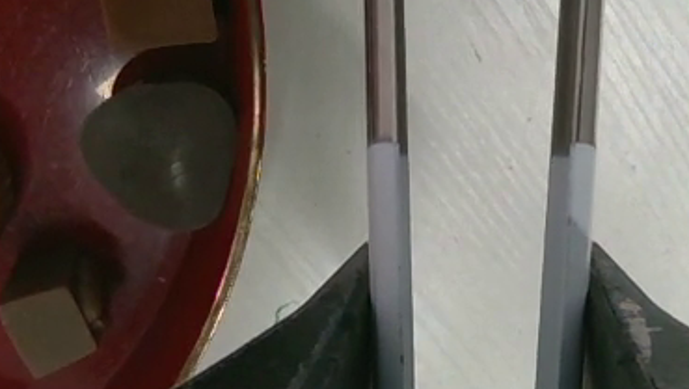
(1) Depth of pixel column 501, row 53 from the viewer? Tell me briefly.
Solution: Around 0.194 m.
(2) Depth of pixel column 526, row 172 from the viewer? Tell me briefly.
Solution: Around 0.206 m.
(3) Depth of pixel column 572, row 334 from the viewer? Tell me briefly.
Solution: Around 0.102 m.
(4) Depth of pixel column 418, row 287 from the viewer? Tell me briefly.
Solution: Around 0.218 m.
(5) Depth of pixel column 67, row 121 from the viewer? Tell me briefly.
Solution: Around 0.191 m.
